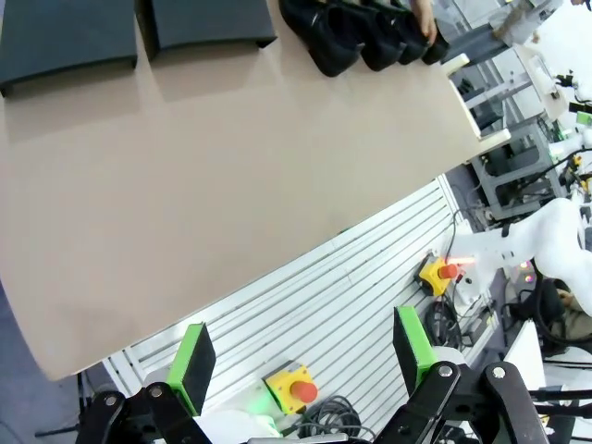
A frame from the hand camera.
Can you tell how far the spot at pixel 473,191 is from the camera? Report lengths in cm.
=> Approximately 260.5 cm
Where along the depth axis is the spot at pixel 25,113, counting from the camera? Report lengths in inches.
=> Approximately 14.0 in
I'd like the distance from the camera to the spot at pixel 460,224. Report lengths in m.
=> Approximately 1.009 m
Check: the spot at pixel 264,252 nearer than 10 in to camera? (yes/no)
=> No
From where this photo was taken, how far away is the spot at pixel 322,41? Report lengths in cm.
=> Approximately 59.5 cm
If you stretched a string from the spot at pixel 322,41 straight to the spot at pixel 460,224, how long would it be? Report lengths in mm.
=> Approximately 730 mm
